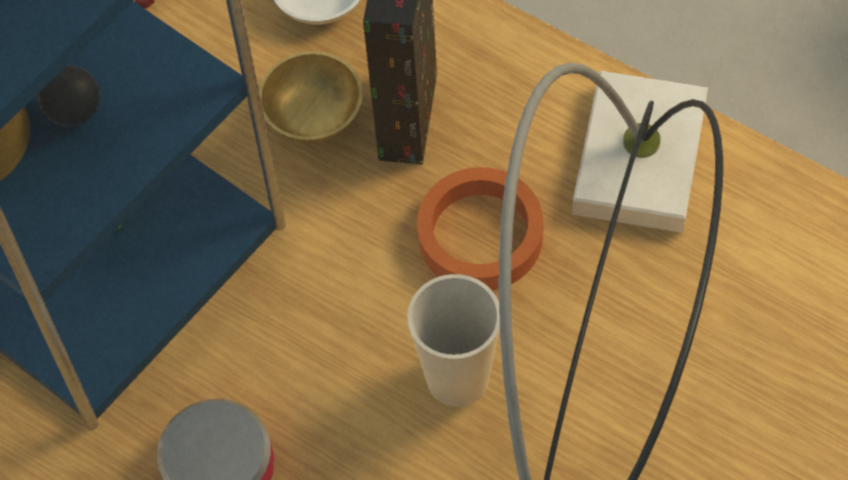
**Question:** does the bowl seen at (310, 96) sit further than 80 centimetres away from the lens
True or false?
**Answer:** true

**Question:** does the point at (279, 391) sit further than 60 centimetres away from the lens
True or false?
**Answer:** true

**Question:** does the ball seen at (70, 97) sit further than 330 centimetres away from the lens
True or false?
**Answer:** false

